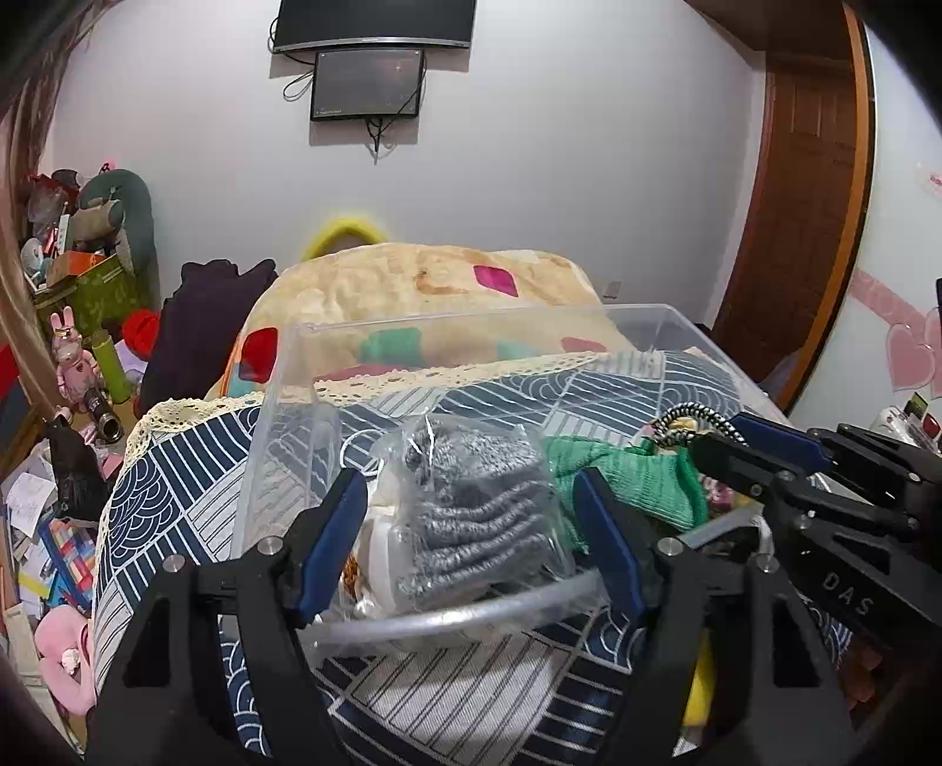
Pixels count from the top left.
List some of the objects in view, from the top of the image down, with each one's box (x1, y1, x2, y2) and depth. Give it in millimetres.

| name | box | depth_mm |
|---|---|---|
| clear plastic storage box | [232, 305, 784, 662] | 206 |
| green knit glove | [543, 437, 708, 552] | 131 |

